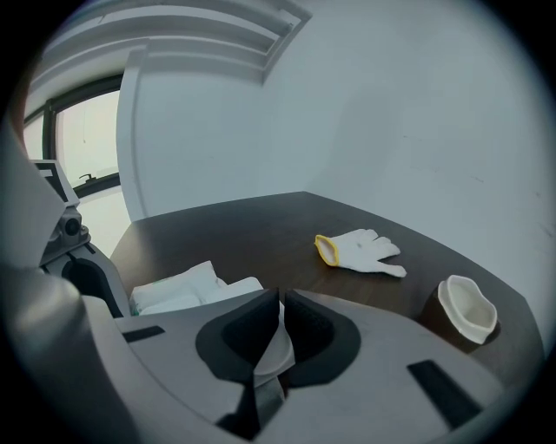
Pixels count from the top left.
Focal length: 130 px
[request] What's the distance between the yellow cuff at (320, 240) and the surface at (261, 246) in cm? (Use 'missing' if it's out of view.)
[reply] 11.2 centimetres
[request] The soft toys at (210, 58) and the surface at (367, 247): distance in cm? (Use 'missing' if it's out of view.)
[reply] missing
